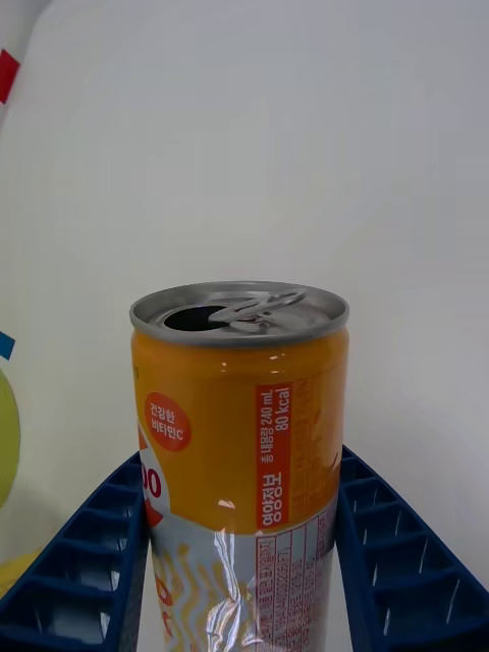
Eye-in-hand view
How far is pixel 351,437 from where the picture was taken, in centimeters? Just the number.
20.7
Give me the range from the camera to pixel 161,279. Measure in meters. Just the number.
0.277
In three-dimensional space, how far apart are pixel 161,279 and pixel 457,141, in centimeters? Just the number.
19.2
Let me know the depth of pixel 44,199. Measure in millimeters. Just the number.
345
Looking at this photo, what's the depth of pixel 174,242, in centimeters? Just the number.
27.5
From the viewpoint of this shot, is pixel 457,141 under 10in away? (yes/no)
yes
